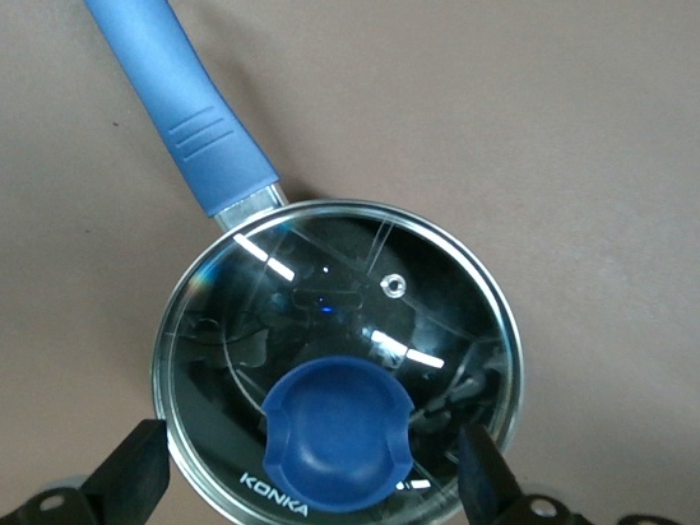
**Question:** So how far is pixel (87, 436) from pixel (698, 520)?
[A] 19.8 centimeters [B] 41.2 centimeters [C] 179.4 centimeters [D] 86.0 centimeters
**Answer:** B

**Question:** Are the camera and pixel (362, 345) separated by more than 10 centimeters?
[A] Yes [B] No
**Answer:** A

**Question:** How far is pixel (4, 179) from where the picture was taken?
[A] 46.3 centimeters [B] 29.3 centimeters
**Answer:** B

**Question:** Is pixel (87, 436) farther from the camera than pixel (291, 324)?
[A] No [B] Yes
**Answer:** B

